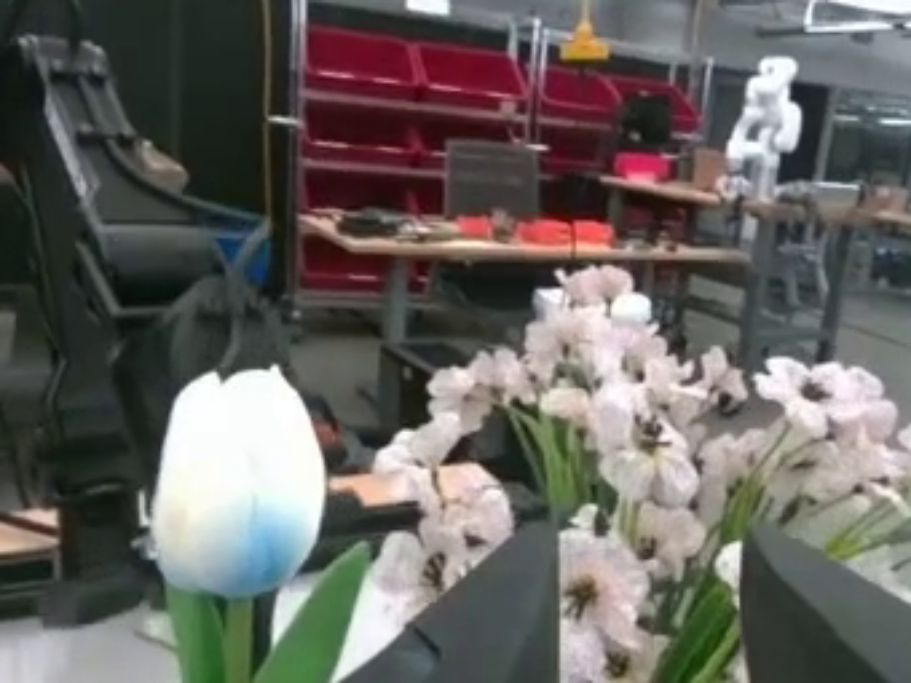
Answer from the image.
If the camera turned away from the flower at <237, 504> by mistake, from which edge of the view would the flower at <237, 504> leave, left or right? left
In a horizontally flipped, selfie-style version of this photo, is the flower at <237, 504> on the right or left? right
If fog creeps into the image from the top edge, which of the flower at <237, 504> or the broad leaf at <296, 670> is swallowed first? the flower
